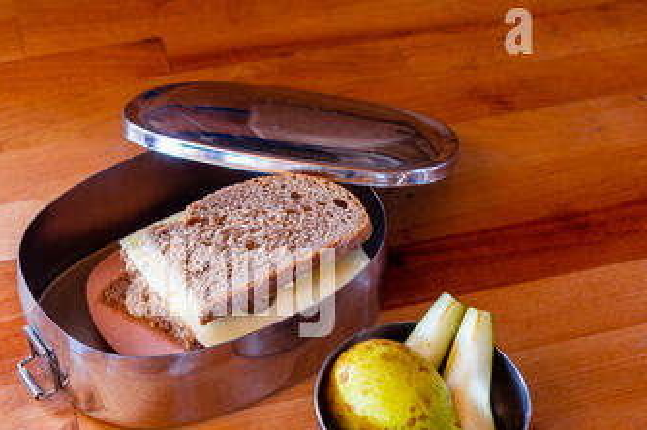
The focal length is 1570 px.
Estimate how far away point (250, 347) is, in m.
0.711
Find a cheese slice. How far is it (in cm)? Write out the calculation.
Location: (245, 322)
Edge pixels: (146, 281), (359, 272)
Size in the image = √((359 − 146)² + (281 − 272)²) = 213 px
Physical size ≈ 10.2 cm
Depth = focal length × physical size / size in the image = 1570 × 10.2 / 213 = 75.2 cm
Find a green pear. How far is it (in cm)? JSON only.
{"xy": [400, 409], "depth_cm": 66.9}
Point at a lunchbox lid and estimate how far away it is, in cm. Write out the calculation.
Location: (291, 132)
Edge pixels: (124, 113), (454, 152)
Size in the image = √((454 − 124)² + (152 − 113)²) = 332 px
Physical size ≈ 16.6 cm
Depth = focal length × physical size / size in the image = 1570 × 16.6 / 332 = 78.5 cm
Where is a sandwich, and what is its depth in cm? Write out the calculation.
Location: (243, 258)
Edge pixels: (107, 303), (367, 215)
Size in the image = √((367 − 107)² + (303 − 215)²) = 274 px
Physical size ≈ 13.3 cm
Depth = focal length × physical size / size in the image = 1570 × 13.3 / 274 = 76.2 cm
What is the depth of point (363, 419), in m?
0.676
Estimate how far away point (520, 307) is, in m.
0.793
